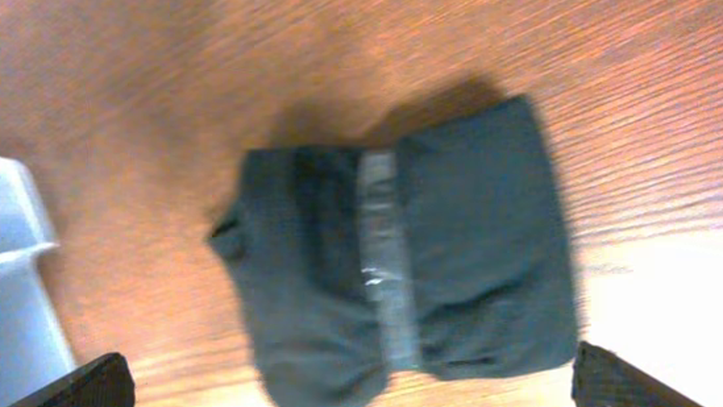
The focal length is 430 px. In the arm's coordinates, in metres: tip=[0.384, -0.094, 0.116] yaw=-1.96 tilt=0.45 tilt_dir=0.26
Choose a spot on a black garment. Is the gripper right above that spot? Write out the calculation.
Black garment: at (486, 235)
Where the gripper would land: (395, 286)
Offset right in the image ≈ 0.036 m
Offset up in the image ≈ 0.023 m
Image right, in the arm's axes = (cos(yaw), sin(yaw)) = (cos(-1.96), sin(-1.96)) = (-0.379, -0.925)
Image up, in the arm's axes = (-sin(yaw), cos(yaw)) = (0.925, -0.379)
Move = offset right × image right + offset up × image up = 0.036 × (-0.379, -0.925) + 0.023 × (0.925, -0.379) = (0.008, -0.042) m
New position = tip + move = (0.384, -0.094) + (0.008, -0.042) = (0.392, -0.136) m
Length of the move = √(0.008² + (-0.042)²) = 0.043 m
Lined up (within 0.02 m)? 0.043 ≥ 0.02, so no
